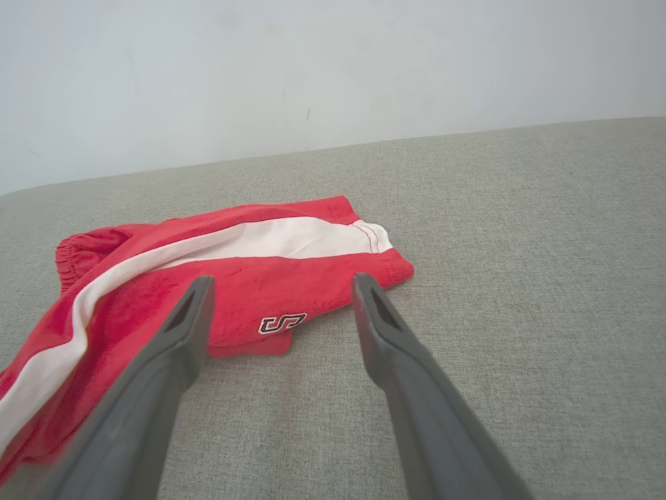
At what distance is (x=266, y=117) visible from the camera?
56.4 centimetres

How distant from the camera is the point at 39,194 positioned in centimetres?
45.7

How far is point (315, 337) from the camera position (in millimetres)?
199

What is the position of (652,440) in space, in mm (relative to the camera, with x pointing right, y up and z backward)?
(135, -80, -144)

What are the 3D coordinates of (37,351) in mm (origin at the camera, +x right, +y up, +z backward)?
(-145, -49, -146)

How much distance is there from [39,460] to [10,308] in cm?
16.6

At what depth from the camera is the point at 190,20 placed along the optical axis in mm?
489

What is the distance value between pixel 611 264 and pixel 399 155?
8.38 inches

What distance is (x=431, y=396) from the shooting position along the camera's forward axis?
0.069 metres

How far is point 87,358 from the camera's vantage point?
16.0 centimetres

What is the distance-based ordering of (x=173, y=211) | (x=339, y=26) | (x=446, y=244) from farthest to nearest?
(x=339, y=26) → (x=173, y=211) → (x=446, y=244)

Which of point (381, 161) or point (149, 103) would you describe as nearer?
point (381, 161)

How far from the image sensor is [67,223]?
0.348 metres

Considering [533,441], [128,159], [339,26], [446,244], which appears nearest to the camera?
[533,441]

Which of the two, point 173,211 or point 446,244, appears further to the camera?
point 173,211

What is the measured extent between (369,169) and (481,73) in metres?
0.279

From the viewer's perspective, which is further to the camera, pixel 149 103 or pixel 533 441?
pixel 149 103

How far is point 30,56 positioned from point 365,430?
2.523ft

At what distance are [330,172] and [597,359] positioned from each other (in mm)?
263

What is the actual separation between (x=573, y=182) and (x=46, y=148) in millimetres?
849

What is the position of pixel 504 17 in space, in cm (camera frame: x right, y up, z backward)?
(21.6, 29.3, -46.5)

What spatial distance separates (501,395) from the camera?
0.164 m

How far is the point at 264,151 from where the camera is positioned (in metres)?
0.598
